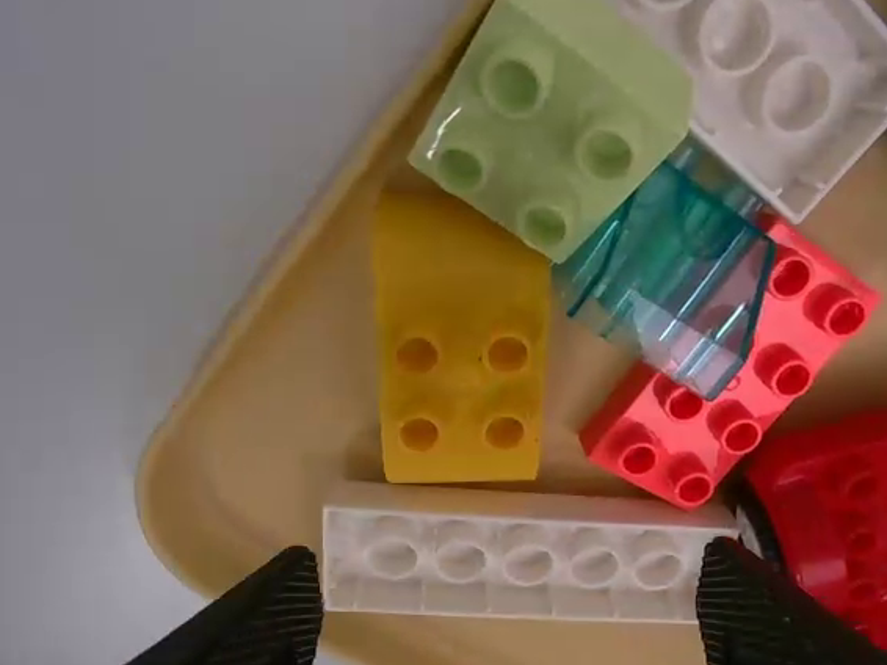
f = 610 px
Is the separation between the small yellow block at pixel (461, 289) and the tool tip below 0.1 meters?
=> Yes.
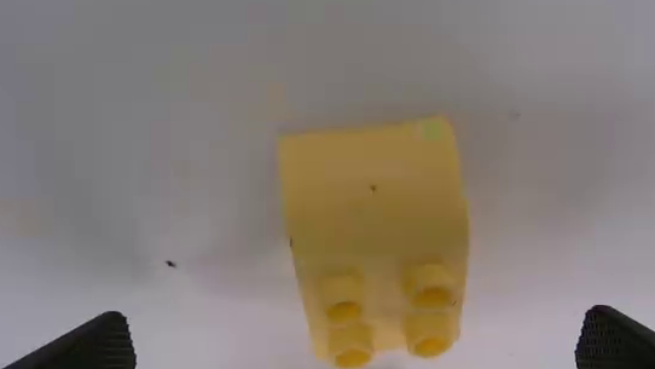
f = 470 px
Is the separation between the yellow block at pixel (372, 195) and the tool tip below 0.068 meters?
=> Yes.
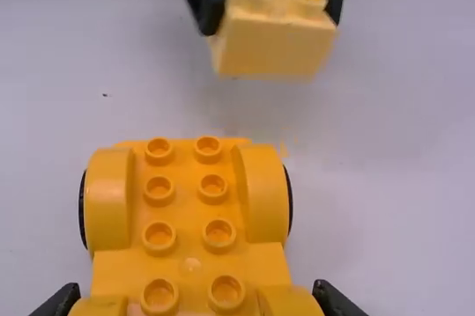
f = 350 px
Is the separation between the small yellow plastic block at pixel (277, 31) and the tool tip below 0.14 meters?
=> Yes.
